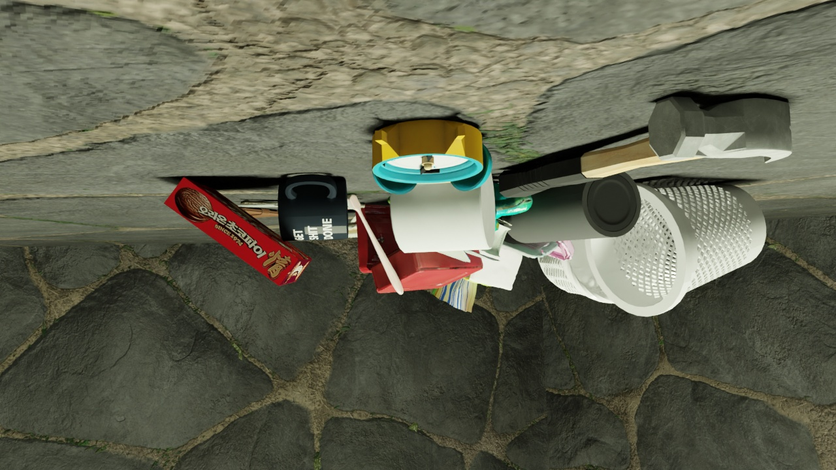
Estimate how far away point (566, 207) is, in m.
0.771
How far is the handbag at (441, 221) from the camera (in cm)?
84.3
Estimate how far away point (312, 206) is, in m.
0.665
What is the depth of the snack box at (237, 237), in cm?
71.3
